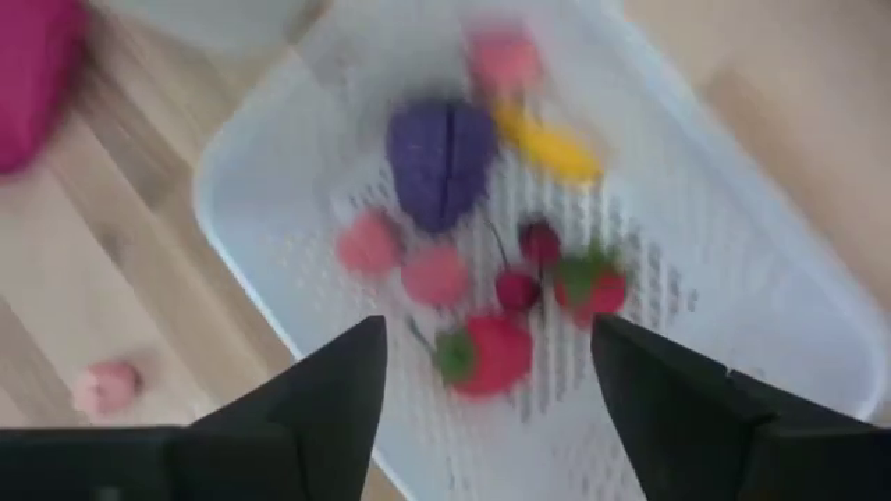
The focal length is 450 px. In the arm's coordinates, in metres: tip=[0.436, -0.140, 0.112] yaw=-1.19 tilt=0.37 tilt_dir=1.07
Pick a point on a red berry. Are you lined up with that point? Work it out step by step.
Red berry: at (518, 290)
Where the gripper would land: (523, 275)
Offset right in the image ≈ -0.003 m
Offset up in the image ≈ -0.006 m
Image right, in the arm's axes = (cos(yaw), sin(yaw)) = (cos(-1.19), sin(-1.19)) = (0.372, -0.928)
Image up, in the arm's axes = (-sin(yaw), cos(yaw)) = (0.928, 0.372)
Move = offset right × image right + offset up × image up = -0.003 × (0.372, -0.928) + (-0.006) × (0.928, 0.372) = (-0.007, 0.001) m
Target = tip + move = (0.436, -0.140) + (-0.007, 0.001) = (0.429, -0.139) m
Distance to move = √((-0.007)² + 0.001²) = 0.007 m
Lined up (within 0.02 m)? 0.007 < 0.02, so yes
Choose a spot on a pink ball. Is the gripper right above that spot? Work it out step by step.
Pink ball: at (435, 270)
Where the gripper would land: (523, 275)
Offset right in the image ≈ -0.041 m
Offset up in the image ≈ 0.001 m
Image right, in the arm's axes = (cos(yaw), sin(yaw)) = (cos(-1.19), sin(-1.19)) = (0.372, -0.928)
Image up, in the arm's axes = (-sin(yaw), cos(yaw)) = (0.928, 0.372)
Move = offset right × image right + offset up × image up = -0.041 × (0.372, -0.928) + 0.001 × (0.928, 0.372) = (-0.014, 0.038) m
Target = tip + move = (0.436, -0.140) + (-0.014, 0.038) = (0.422, -0.102) m
Distance to move = √((-0.014)² + 0.038²) = 0.040 m
Lined up (within 0.02 m)? 0.040 ≥ 0.02, so no
